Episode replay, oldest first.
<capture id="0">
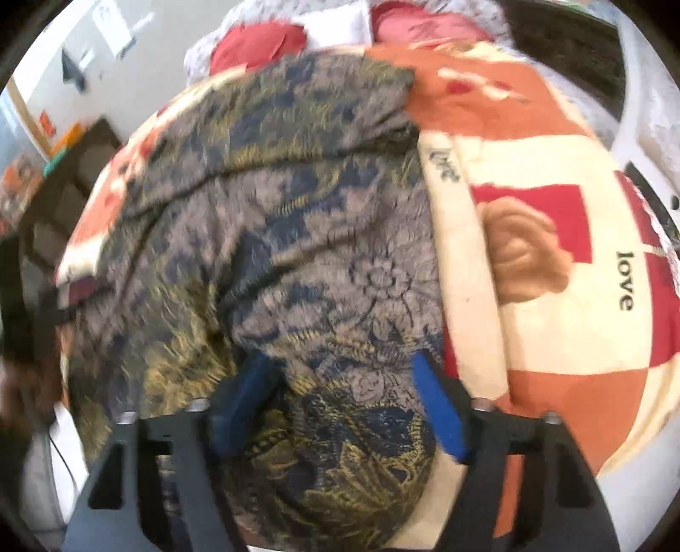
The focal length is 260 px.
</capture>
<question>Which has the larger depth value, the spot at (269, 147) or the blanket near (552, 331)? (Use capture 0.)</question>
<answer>the spot at (269, 147)</answer>
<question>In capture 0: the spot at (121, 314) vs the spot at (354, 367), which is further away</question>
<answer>the spot at (121, 314)</answer>
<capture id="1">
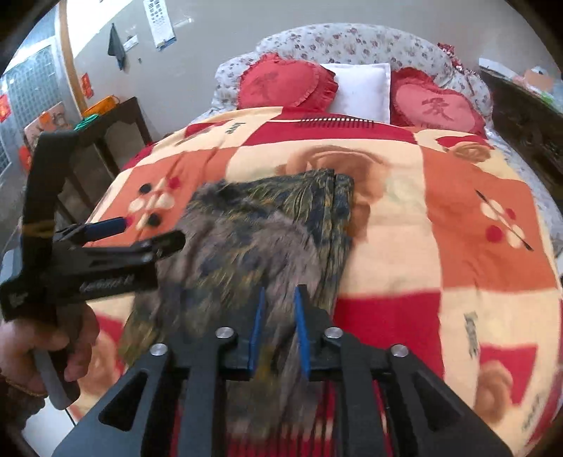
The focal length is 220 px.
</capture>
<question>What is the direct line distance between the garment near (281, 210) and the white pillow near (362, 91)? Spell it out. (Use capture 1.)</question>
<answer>sixty-three centimetres</answer>
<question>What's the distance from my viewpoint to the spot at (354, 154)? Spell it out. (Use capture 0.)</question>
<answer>twenty-one centimetres</answer>
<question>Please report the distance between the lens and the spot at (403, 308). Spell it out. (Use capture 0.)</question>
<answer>thirteen centimetres</answer>
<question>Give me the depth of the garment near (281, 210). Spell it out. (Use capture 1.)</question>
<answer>twenty-seven centimetres</answer>
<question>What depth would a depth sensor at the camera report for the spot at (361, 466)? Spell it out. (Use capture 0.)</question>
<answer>nine centimetres</answer>
